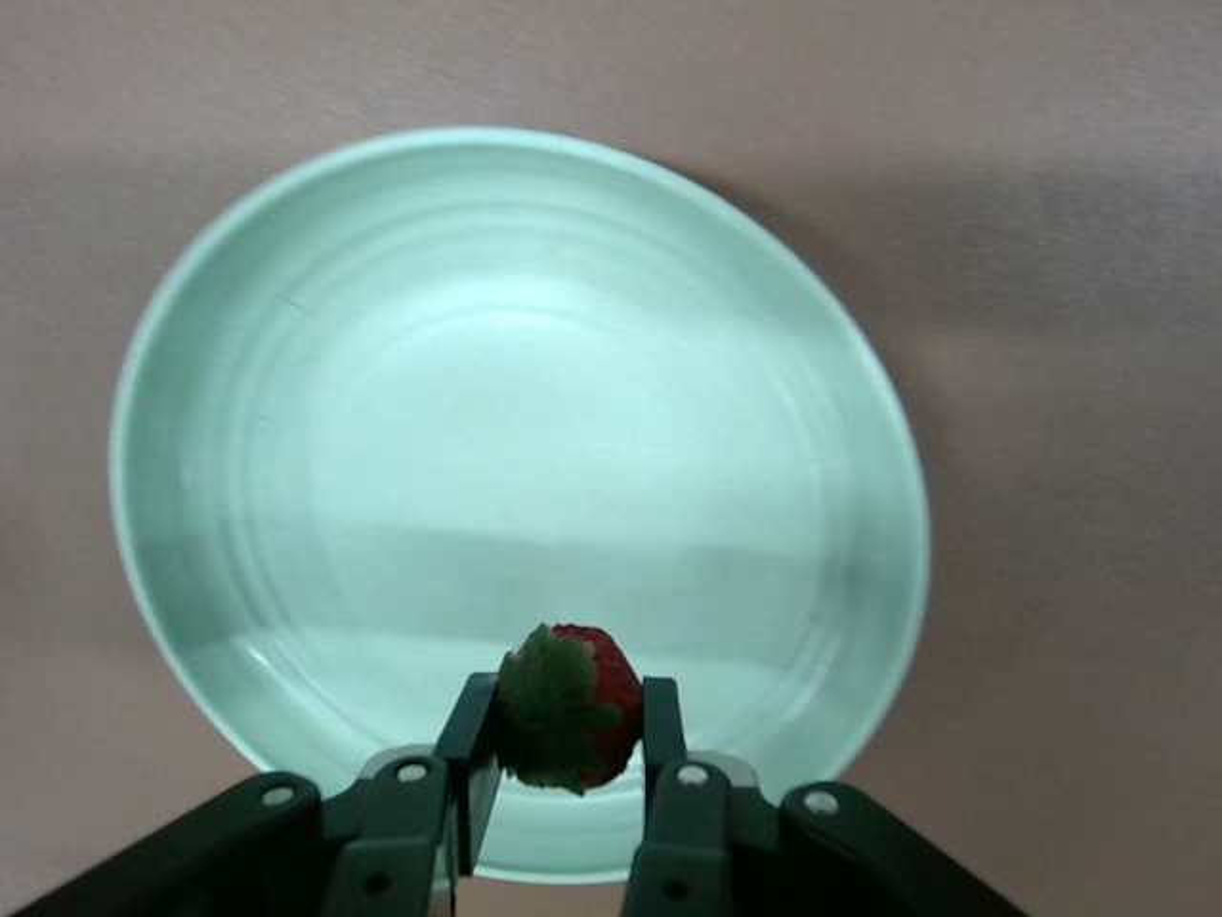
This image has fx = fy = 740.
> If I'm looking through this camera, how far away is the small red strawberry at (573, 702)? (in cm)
14.1
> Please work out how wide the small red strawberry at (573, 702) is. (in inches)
1.1
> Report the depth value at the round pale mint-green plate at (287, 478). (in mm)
199
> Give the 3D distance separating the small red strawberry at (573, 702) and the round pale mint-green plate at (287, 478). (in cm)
10.8
